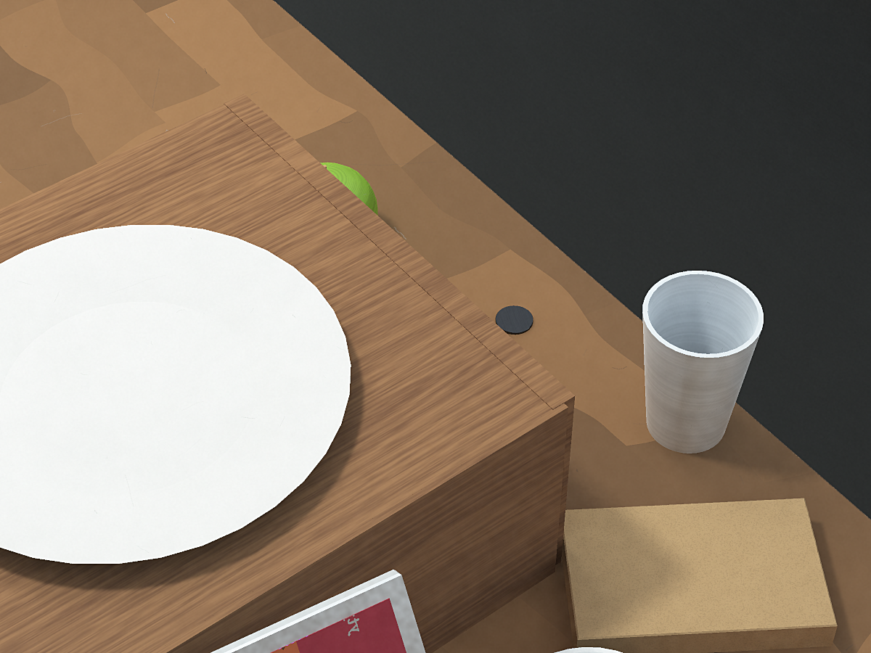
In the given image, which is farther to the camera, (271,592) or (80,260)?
(80,260)

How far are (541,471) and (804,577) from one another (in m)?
0.18

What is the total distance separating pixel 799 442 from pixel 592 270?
0.923ft

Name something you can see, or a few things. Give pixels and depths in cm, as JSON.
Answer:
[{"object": "cup", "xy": [691, 379], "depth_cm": 104.9}, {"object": "box", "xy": [696, 577], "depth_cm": 102.0}]

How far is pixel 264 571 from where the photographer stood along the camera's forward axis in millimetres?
868

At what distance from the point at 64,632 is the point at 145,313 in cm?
20.7

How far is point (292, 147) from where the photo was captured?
3.553 feet

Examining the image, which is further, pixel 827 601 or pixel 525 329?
pixel 525 329

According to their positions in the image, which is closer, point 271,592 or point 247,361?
point 271,592

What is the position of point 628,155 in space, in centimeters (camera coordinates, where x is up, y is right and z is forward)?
(15.3, 17.3, 158.9)

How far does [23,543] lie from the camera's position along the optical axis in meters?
0.86

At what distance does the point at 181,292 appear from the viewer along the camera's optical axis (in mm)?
990

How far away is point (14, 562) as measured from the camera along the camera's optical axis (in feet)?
2.86

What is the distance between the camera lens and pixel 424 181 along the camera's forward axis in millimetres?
1285

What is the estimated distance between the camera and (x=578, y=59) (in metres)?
1.59

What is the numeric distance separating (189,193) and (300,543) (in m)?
0.27

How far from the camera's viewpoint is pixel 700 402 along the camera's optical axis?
1066 millimetres

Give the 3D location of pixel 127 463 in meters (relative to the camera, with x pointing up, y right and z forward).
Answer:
(-0.070, -0.158, 0.909)
